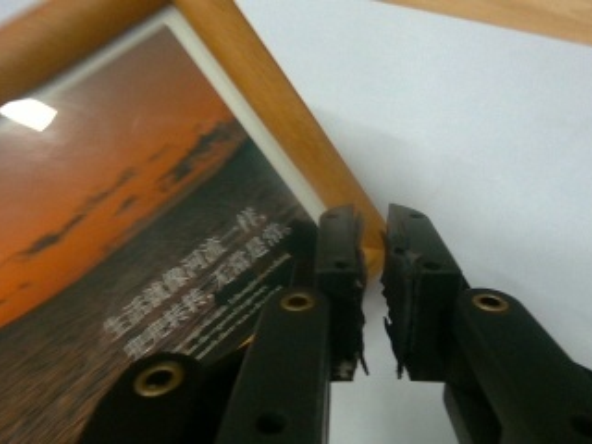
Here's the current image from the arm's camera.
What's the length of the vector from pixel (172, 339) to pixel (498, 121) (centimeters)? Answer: 17.8 cm
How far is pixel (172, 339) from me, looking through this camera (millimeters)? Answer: 105 mm
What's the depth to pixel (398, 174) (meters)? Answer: 0.190 m
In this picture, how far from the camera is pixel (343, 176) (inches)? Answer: 4.9 in
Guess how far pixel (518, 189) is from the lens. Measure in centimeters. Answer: 17.0 cm
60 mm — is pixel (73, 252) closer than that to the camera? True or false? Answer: false
